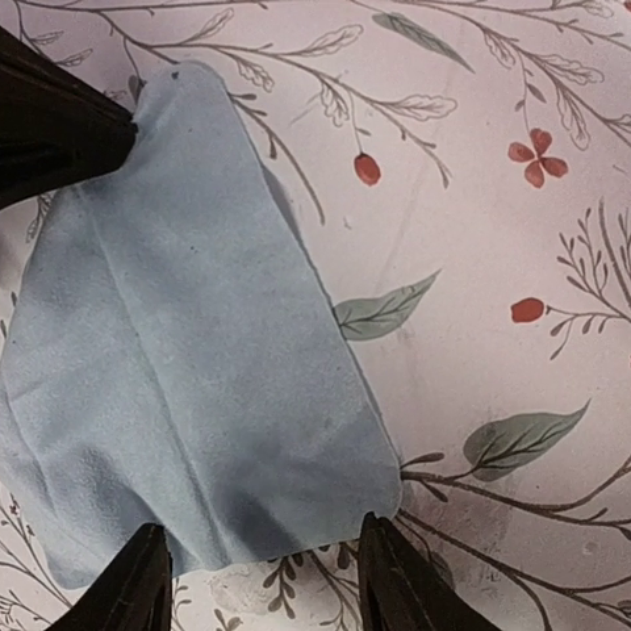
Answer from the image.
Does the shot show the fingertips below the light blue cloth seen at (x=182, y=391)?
Yes.
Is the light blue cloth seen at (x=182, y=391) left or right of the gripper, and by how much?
2.1 centimetres left.
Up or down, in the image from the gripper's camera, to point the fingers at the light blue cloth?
Up.
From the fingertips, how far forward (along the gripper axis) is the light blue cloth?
Roughly 3.1 centimetres.
